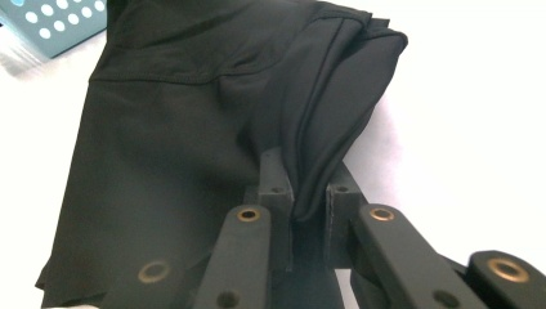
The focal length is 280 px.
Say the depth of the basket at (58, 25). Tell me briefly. The basket at (58, 25) sits about 275 millimeters away.
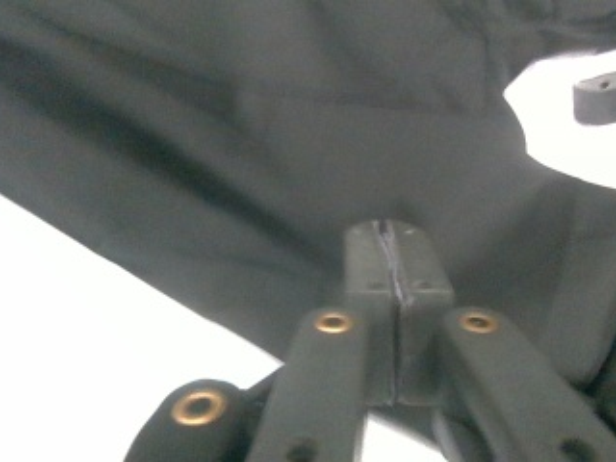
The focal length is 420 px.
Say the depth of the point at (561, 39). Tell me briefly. The point at (561, 39) sits about 198 millimeters away.
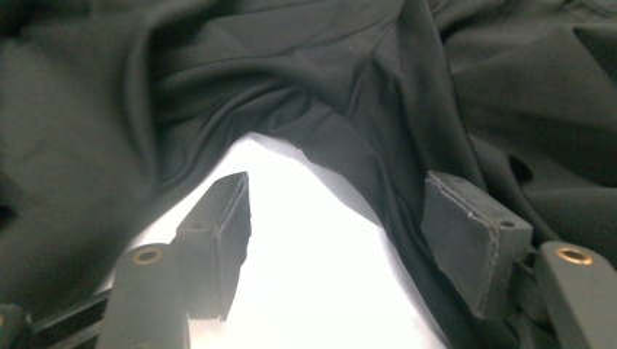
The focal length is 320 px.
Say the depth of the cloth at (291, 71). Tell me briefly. The cloth at (291, 71) sits about 160 millimeters away.
